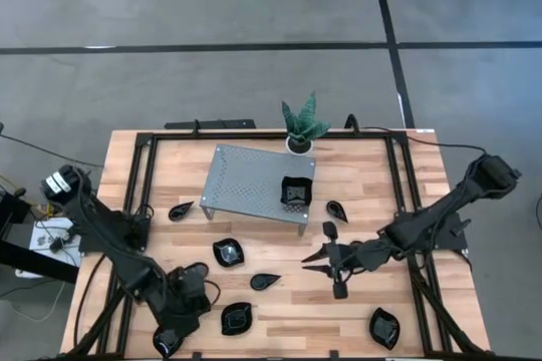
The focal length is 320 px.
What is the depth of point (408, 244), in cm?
72.7
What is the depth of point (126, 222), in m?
0.894
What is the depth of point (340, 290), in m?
0.745
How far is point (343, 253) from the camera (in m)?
0.735
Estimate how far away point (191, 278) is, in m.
0.798
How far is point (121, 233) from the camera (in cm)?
90.5
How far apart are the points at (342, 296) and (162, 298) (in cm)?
40.6
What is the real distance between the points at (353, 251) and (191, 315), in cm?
41.9
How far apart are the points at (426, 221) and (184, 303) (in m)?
0.601
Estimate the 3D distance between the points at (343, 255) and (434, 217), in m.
0.215
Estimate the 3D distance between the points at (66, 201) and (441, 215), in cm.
82.1
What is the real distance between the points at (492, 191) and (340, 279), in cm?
38.1
